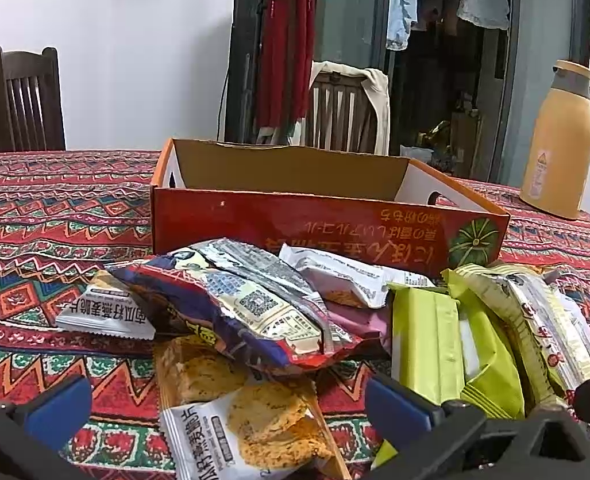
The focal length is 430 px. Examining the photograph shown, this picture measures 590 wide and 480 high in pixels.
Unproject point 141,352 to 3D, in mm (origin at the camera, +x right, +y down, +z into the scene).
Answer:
(-90, 66, 236)

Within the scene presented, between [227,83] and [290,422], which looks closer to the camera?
[290,422]

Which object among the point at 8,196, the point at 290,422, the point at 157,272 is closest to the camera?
the point at 290,422

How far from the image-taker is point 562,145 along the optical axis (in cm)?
71.4

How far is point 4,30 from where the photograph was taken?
771 mm

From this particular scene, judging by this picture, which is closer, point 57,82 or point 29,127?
point 29,127

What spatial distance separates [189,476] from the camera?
16.0 centimetres

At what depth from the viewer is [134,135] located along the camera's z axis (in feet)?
6.210

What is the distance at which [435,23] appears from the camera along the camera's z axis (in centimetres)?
318.0

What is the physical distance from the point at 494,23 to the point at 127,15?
2563 mm

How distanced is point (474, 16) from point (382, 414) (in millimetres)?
3422

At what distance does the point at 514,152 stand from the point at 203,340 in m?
2.735

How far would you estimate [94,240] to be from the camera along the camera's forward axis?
374 mm

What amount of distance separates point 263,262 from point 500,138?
2623 mm

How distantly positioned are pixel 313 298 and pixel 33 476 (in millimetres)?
190

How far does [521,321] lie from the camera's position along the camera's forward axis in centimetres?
24.2

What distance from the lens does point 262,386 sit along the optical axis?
0.644 ft

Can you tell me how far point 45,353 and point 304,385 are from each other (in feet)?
0.507

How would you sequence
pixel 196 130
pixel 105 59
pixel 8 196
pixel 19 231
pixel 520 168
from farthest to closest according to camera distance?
pixel 520 168, pixel 196 130, pixel 105 59, pixel 8 196, pixel 19 231

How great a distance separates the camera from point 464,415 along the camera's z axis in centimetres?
9.0

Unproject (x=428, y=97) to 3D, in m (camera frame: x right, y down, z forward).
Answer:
(1.291, -1.343, 3.782)

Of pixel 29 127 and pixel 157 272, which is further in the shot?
pixel 29 127

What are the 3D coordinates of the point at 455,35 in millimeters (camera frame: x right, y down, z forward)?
(1429, -1750, 3217)
